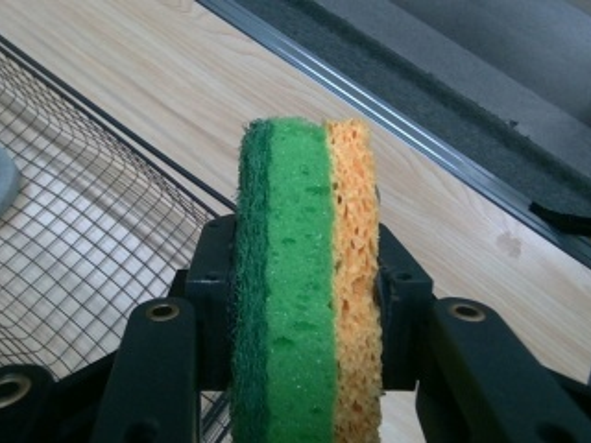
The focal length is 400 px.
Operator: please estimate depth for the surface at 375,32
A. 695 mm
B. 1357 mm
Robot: B
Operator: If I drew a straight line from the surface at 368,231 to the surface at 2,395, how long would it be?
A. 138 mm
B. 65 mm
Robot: B
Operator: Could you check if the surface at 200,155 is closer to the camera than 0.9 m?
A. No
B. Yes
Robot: B
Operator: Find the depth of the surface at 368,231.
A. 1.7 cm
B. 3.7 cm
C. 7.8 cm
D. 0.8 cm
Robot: C
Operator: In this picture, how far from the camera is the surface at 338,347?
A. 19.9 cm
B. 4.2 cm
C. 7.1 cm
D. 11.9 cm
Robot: C
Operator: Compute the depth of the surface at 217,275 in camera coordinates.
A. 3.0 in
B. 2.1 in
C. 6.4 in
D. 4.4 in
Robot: A
